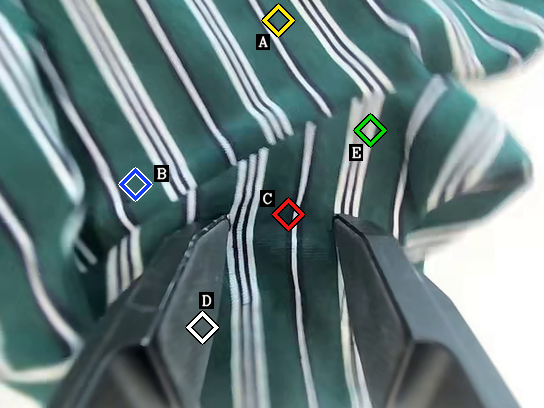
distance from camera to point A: 11.2 cm
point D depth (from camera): 6.9 cm
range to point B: 8.9 cm
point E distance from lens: 10.4 cm
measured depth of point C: 10.0 cm
